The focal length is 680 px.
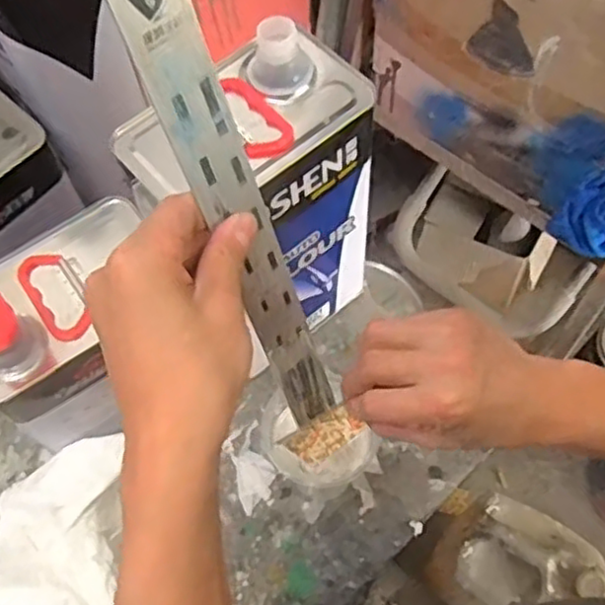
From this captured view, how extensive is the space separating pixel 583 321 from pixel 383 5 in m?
0.495

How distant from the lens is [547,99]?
754 mm

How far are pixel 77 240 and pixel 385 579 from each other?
3.488 feet

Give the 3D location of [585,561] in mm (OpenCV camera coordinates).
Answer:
(456, 419, 1074)

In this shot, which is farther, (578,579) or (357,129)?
(578,579)

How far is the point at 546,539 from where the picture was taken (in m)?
1.089

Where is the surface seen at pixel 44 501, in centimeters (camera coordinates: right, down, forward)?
(-21.6, 16.8, 55.6)

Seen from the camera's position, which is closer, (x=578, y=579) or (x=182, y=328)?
(x=182, y=328)

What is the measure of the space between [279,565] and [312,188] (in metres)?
0.329

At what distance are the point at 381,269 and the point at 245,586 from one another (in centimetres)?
73.2

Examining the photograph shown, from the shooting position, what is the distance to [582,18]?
26.08 inches

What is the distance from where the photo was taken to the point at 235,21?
81.7 centimetres

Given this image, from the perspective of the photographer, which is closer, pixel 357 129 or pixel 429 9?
pixel 357 129

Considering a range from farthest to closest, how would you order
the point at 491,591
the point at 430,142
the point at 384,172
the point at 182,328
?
the point at 384,172 → the point at 491,591 → the point at 430,142 → the point at 182,328

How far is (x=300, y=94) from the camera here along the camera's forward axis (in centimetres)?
50.2

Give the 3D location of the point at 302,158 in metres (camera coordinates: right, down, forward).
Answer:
(0.000, -0.097, 0.478)

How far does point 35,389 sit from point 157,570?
286 mm

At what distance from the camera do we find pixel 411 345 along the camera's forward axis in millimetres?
392

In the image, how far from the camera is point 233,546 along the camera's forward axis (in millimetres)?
596

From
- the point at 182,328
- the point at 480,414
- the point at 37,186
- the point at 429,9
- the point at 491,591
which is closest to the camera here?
the point at 182,328

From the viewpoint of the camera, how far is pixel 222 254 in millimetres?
328

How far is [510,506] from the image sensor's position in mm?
1115

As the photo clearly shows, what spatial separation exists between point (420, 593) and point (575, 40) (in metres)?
1.060
